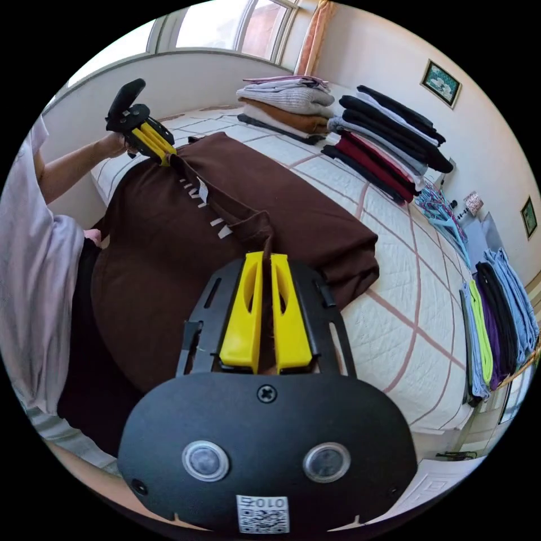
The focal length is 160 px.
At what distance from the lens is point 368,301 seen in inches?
8.62

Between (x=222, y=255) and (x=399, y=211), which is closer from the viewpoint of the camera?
(x=222, y=255)

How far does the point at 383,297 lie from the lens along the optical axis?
0.744 feet

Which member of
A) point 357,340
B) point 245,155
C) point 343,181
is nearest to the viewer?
point 357,340

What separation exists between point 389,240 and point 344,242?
190mm

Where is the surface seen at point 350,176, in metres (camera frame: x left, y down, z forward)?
(-0.265, -0.332, 0.419)

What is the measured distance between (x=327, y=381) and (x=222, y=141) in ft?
1.636

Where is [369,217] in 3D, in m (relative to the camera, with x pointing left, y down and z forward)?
(-0.239, -0.145, 0.320)

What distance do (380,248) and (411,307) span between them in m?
0.135

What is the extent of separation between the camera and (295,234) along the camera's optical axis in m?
0.213

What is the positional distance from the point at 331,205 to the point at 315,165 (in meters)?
0.267

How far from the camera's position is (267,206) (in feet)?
0.760

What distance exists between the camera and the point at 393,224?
1.120 feet

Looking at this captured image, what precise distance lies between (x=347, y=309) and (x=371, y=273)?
0.070 metres

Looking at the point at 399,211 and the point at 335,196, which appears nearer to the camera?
the point at 335,196

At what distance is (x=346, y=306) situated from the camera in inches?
8.32

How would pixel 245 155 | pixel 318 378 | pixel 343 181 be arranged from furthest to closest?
pixel 343 181 → pixel 245 155 → pixel 318 378

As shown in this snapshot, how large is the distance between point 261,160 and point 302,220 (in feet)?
0.625

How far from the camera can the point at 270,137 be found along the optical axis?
1.505ft

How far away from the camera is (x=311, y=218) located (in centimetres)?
22.5

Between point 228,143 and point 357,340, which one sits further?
point 228,143

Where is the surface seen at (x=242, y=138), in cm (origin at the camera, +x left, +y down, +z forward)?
(9.5, -47.6, 41.5)

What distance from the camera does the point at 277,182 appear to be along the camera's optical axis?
0.838 ft
